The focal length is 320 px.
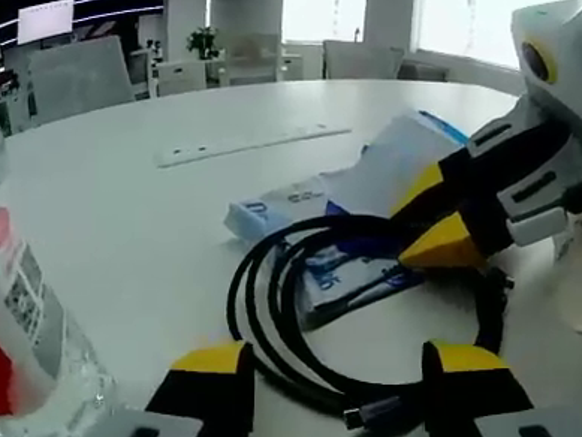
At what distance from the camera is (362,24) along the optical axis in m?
3.25

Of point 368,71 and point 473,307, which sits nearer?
point 473,307

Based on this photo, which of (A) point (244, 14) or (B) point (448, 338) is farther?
(A) point (244, 14)

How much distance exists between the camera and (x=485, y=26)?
1893mm

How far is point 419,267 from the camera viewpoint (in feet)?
0.64

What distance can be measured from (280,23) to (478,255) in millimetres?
5279

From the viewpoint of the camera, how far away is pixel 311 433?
0.11 meters

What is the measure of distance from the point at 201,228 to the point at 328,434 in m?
0.18

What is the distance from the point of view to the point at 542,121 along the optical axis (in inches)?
5.47

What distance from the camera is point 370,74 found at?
180.4 centimetres

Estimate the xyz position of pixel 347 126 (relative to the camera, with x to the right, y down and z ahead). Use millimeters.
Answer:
(90, -150, 493)

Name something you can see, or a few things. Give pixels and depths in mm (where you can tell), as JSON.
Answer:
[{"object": "long white strip", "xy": [255, 144], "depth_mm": 416}, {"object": "coiled black cable", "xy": [265, 319]}, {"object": "white-and-blue bag", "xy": [394, 156], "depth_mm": 253}, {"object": "round white table", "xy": [157, 199], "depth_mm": 288}, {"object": "blue-and-white packet", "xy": [274, 213], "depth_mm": 236}]

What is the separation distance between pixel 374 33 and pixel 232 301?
145.52 inches

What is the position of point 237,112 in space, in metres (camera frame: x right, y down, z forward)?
(-0.108, -0.198, 0.578)

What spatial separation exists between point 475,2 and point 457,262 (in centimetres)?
290.2

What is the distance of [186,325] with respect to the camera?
0.547 ft

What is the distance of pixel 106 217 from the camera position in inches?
10.28

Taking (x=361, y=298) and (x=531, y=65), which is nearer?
(x=531, y=65)
